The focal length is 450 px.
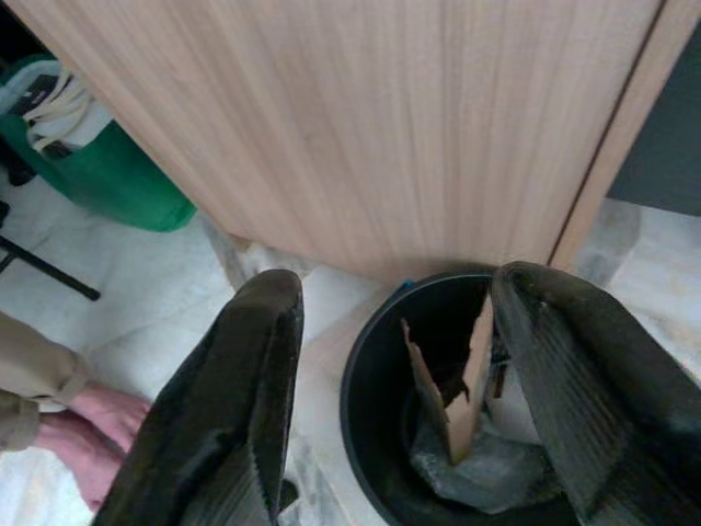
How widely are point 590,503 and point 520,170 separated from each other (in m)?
0.289

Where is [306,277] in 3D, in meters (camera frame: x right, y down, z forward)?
(-0.087, 0.036, 0.860)

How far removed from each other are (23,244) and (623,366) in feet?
4.356

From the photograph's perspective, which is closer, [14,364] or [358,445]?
[358,445]

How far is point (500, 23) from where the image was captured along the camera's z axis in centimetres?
22.6

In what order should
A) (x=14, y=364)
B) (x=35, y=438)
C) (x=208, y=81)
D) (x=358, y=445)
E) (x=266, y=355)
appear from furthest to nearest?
1. (x=35, y=438)
2. (x=14, y=364)
3. (x=358, y=445)
4. (x=208, y=81)
5. (x=266, y=355)

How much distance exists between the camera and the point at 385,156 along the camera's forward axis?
0.379m

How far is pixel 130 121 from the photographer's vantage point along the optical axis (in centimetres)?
53.6

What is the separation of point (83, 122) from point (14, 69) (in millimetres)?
300

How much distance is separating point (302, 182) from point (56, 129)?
64.3 cm

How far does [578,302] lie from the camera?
72 mm

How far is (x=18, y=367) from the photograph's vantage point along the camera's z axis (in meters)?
0.623

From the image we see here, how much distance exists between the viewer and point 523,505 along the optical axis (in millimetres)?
573

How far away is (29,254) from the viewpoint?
848 mm

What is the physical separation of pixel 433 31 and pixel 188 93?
267 mm

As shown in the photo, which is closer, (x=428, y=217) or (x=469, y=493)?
(x=428, y=217)

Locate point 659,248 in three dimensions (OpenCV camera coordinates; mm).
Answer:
(518, -19, 740)

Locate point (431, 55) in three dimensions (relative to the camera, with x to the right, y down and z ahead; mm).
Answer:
(48, -122, 263)

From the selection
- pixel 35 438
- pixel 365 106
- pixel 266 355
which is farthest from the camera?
pixel 35 438

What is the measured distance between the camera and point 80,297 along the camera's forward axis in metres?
0.970

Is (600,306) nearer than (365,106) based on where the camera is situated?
Yes

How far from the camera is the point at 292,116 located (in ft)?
1.256

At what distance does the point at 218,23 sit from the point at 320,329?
0.575 meters
